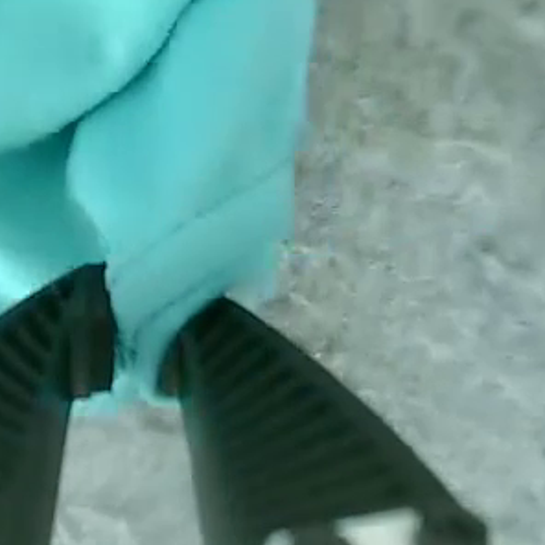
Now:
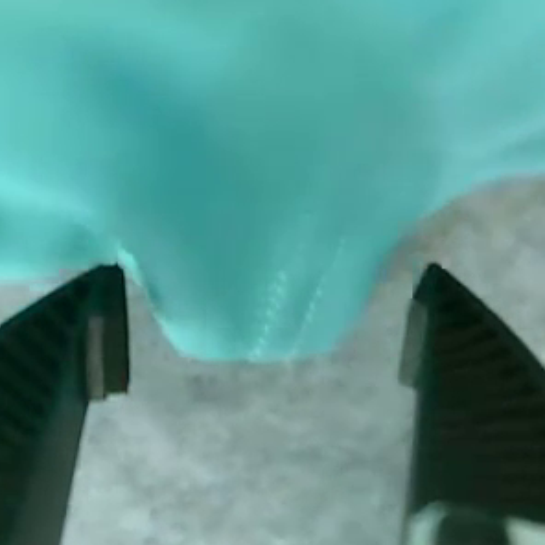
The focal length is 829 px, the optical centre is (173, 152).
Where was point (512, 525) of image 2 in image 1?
on the gripper
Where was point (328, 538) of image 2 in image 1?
out of view
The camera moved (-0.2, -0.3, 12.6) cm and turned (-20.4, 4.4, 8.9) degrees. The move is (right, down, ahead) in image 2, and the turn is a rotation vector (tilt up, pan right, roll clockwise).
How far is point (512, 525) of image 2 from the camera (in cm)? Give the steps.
Same point in image 1: it moves with the camera, so can't triangulate
Depth ≈ 7.8 cm
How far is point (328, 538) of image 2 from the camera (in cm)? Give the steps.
Same point in image 1: out of view, so can't triangulate
Depth ≈ 17.7 cm
